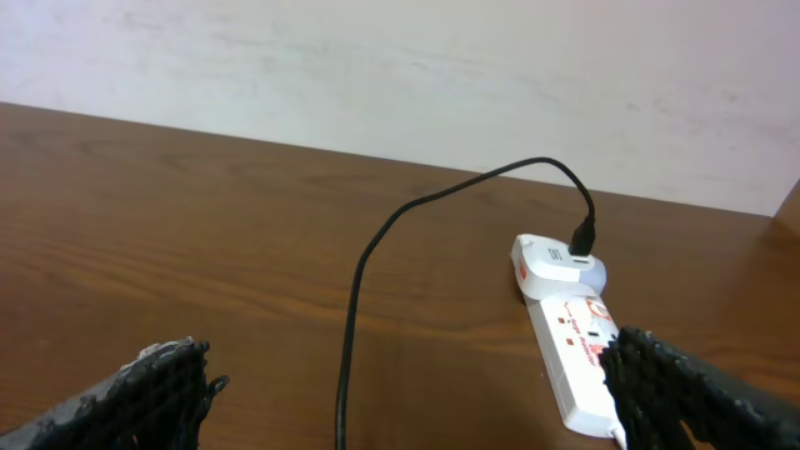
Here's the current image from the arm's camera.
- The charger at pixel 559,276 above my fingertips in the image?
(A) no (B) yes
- B
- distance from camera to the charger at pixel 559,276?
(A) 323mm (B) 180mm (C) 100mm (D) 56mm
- A
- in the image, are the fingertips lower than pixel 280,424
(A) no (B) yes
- A
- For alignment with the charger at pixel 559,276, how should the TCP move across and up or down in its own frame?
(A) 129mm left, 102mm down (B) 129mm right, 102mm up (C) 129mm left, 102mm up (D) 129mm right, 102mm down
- D
